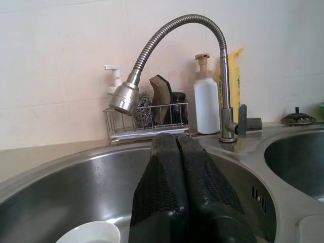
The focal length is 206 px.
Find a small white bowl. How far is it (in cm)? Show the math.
Position in the image: (91, 234)
Edge pixels: (67, 231), (119, 231)
Size in the image = 119 - 67 = 52 px
Actual size ~ 9.2 cm
Depth = focal length * actual size / size in the image = 206 * 9.2 / 52 = 36.4 cm
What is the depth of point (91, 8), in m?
0.496
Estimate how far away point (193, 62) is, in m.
0.516
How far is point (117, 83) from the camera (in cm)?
48.1
